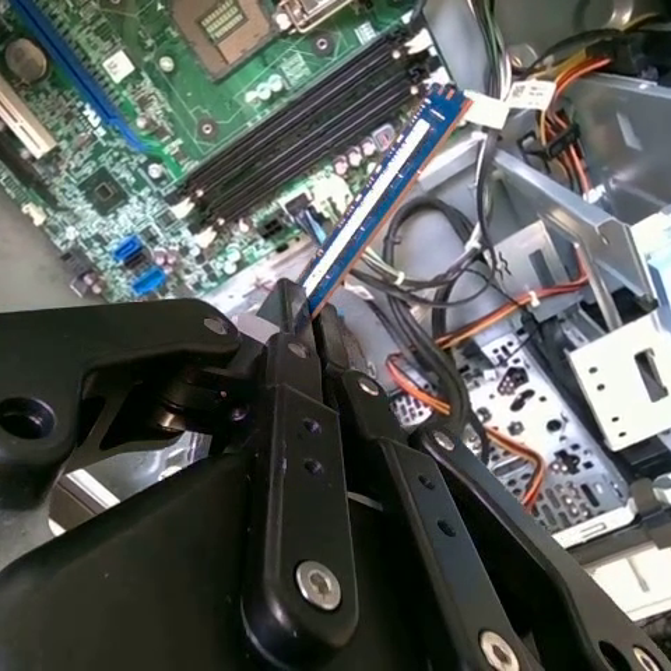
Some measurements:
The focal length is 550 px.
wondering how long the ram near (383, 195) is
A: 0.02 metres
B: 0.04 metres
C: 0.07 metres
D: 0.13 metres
C
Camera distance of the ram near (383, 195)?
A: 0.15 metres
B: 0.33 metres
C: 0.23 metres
A
